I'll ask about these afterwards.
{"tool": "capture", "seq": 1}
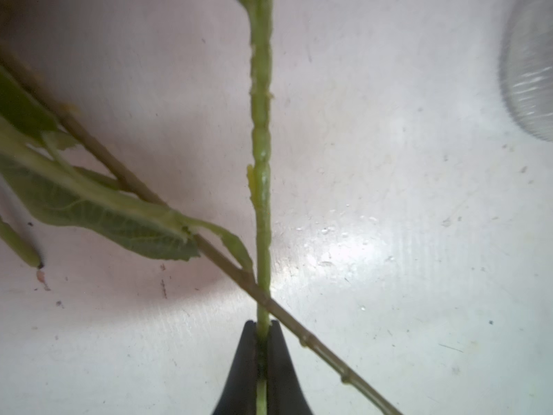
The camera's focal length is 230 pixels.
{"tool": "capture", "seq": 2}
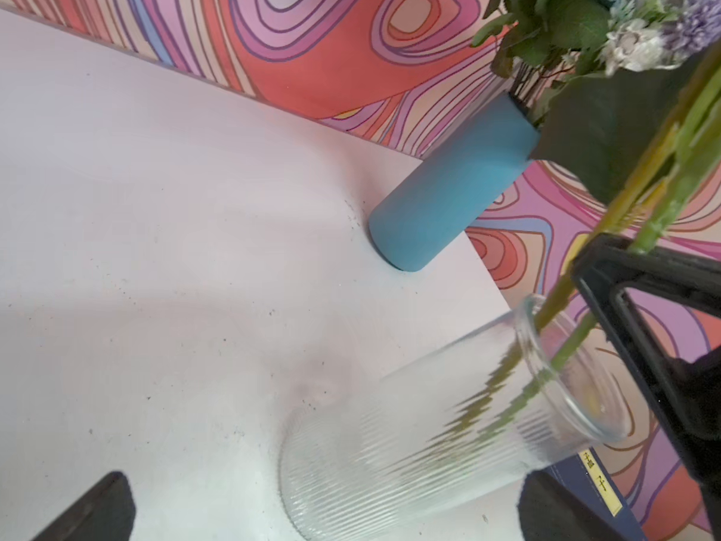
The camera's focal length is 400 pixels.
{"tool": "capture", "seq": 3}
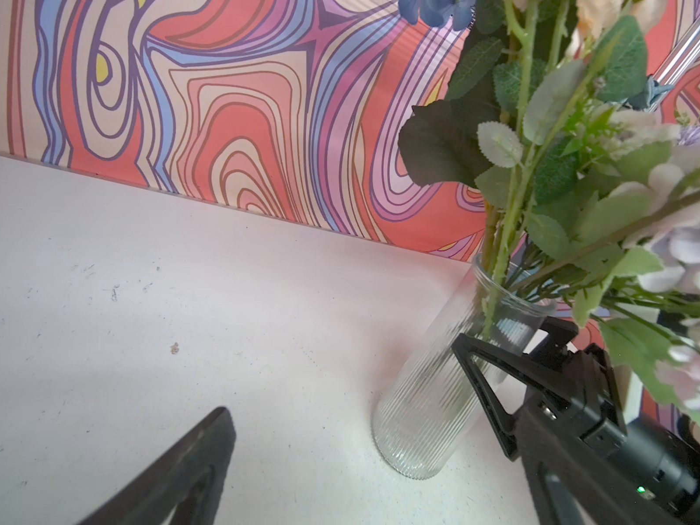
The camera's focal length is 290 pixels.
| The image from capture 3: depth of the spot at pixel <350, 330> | 0.400 m |
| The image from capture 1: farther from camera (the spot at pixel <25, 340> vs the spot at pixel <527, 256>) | The spot at pixel <527, 256> |
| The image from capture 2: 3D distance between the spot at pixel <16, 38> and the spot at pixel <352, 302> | 0.383 m |
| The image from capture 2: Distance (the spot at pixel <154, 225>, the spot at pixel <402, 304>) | 0.292 m |
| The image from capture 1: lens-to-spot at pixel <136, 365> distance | 0.122 m |
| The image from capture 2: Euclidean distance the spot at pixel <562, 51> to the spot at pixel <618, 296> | 0.288 m |
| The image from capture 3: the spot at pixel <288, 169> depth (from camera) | 0.539 m |
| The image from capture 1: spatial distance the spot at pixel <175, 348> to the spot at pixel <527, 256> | 0.223 m |
